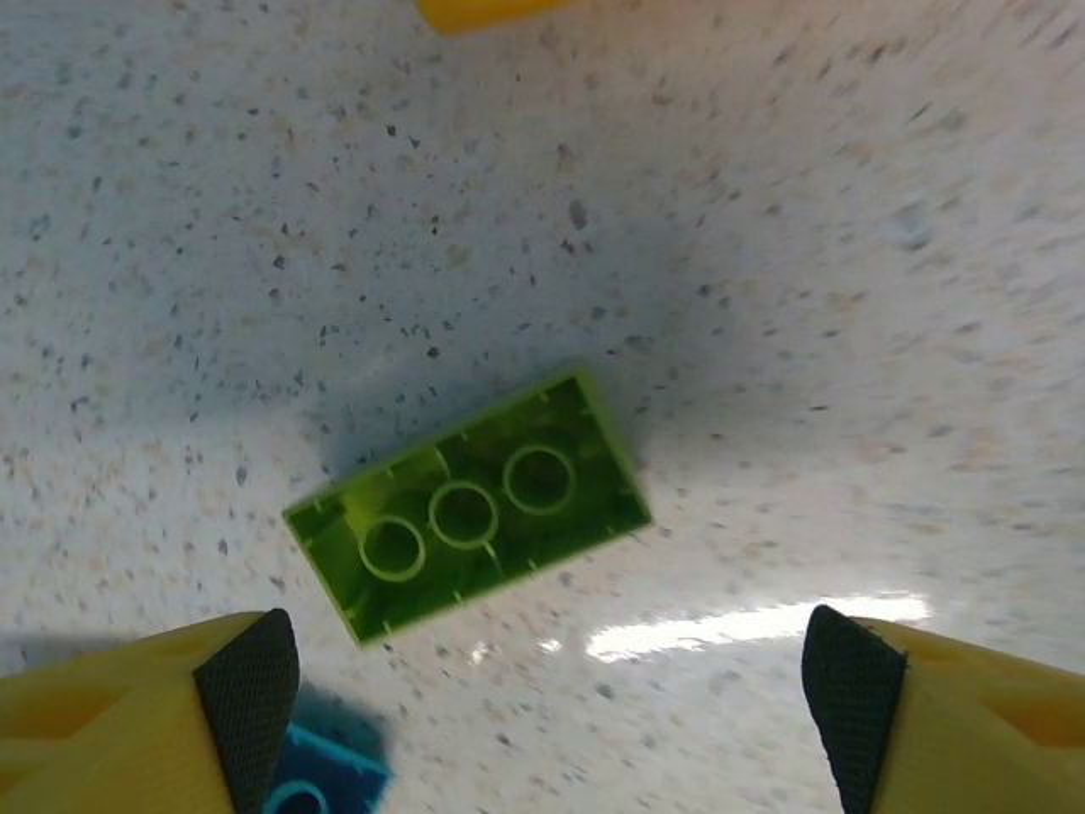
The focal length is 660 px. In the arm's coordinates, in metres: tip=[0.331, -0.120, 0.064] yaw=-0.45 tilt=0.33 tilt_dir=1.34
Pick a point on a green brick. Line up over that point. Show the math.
Green brick: at (467, 506)
Going straight down, the gripper lands at: (564, 569)
Offset right in the picture ~ -0.019 m
Offset up in the picture ~ 0.010 m
Picture right, in the arm's axes = (cos(yaw), sin(yaw)) = (cos(-0.45), sin(-0.45)) = (0.900, -0.435)
Picture up, in the arm's axes = (-sin(yaw), cos(yaw)) = (0.435, 0.900)
Move = offset right * picture right + offset up * picture up = -0.019 * (0.900, -0.435) + 0.010 * (0.435, 0.900) = (-0.013, 0.017) m
Goal = tip + move = (0.331, -0.120) + (-0.013, 0.017) = (0.318, -0.103) m
Length of the move = sqrt((-0.013)**2 + 0.017**2) = 0.021 m
Lined up before the move (within 0.02 m)? 0.021 >= 0.02, so no
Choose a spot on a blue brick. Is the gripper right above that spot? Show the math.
Blue brick: at (322, 780)
Going straight down, the gripper lands at: (564, 569)
Offset right in the picture ~ -0.056 m
Offset up in the picture ~ -0.059 m
Picture right, in the arm's axes = (cos(yaw), sin(yaw)) = (cos(-0.45), sin(-0.45)) = (0.900, -0.435)
Picture up, in the arm's axes = (-sin(yaw), cos(yaw)) = (0.435, 0.900)
Move = offset right * picture right + offset up * picture up = -0.056 * (0.900, -0.435) + (-0.059) * (0.435, 0.900) = (-0.076, -0.029) m
Goal = tip + move = (0.331, -0.120) + (-0.076, -0.029) = (0.255, -0.149) m
Length of the move = sqrt((-0.076)**2 + (-0.029)**2) = 0.081 m
Lined up (within 0.02 m)? 0.081 >= 0.02, so no
